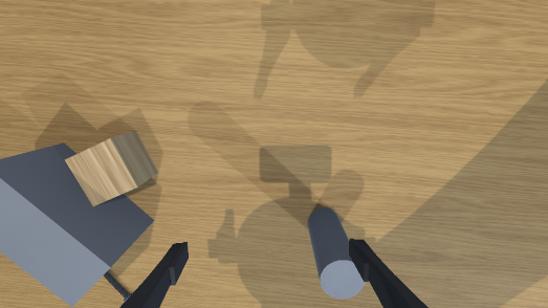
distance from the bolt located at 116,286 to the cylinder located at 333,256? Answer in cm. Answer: 23.9 centimetres
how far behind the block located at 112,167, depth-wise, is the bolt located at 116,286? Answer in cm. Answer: 6.8 centimetres
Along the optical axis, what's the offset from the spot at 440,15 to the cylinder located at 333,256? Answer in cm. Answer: -4.3 centimetres
